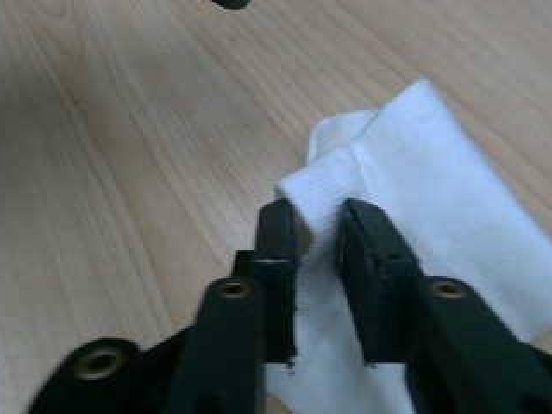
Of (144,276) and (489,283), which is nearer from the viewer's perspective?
(489,283)

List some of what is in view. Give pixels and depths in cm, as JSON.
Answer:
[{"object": "white sock", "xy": [440, 216], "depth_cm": 9.5}]

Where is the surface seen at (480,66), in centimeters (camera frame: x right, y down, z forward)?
(9.5, -6.5, 17.0)

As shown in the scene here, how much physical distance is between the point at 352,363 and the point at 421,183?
4.9cm

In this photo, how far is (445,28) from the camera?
0.185 meters

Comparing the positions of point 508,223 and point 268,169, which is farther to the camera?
point 268,169

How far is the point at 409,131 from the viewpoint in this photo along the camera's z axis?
0.100m

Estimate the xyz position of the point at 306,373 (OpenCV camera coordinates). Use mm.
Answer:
(7, 40, 91)

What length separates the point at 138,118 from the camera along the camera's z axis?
0.536 ft

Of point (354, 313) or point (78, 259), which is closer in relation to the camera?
point (354, 313)

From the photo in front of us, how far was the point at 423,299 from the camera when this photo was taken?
6.5cm

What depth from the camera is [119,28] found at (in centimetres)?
19.6

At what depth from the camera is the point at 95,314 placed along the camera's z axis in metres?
0.122

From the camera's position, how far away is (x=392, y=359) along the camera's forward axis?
7.5cm

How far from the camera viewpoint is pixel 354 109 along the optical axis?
0.160 metres

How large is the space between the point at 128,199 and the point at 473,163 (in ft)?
0.384

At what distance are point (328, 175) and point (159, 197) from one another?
0.073 metres

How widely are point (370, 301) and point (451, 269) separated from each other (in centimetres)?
3.1
